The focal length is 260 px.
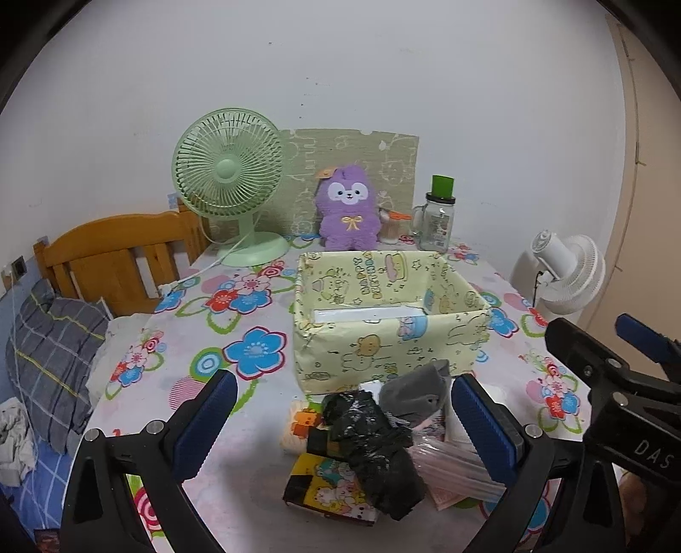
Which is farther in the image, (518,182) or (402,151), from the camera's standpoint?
(518,182)

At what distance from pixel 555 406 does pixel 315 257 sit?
1.225 ft

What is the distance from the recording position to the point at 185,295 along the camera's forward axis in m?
0.422

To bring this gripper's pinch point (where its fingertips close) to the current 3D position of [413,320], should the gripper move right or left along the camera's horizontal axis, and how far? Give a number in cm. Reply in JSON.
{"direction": "right", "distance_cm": 6.1}

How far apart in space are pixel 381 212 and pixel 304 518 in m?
0.629

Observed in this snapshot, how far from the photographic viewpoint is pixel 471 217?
2.287 feet

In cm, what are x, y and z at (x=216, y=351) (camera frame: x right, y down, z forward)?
(-16.9, 7.1, 31.2)

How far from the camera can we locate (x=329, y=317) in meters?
0.367

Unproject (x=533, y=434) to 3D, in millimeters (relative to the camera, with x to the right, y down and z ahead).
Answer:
(62, 45, 60)

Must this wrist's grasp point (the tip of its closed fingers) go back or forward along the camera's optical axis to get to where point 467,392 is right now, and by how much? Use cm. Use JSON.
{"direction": "back", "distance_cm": 3.7}

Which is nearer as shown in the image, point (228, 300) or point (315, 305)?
point (315, 305)

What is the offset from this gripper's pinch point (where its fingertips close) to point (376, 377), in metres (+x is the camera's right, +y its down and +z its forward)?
(0.033, 0.045, 0.121)

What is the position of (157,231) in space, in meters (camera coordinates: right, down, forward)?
(-0.526, -0.187, 0.587)

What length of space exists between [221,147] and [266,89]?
279 mm

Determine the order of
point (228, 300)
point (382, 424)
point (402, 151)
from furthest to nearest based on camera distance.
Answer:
point (402, 151)
point (228, 300)
point (382, 424)

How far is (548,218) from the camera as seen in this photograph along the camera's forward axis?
70.6 centimetres

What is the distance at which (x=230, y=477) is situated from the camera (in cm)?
17.8

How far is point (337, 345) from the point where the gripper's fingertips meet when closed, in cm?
8.3

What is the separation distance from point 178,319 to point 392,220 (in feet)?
1.604

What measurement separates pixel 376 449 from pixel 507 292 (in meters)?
0.442

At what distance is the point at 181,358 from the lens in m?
0.294

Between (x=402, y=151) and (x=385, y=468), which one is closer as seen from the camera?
(x=385, y=468)

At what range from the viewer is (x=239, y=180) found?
39.5 centimetres

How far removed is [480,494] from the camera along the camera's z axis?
151 mm

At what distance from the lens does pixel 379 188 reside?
0.640 m

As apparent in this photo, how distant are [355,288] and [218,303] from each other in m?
0.231

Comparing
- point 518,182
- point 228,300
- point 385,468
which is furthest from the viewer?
point 518,182
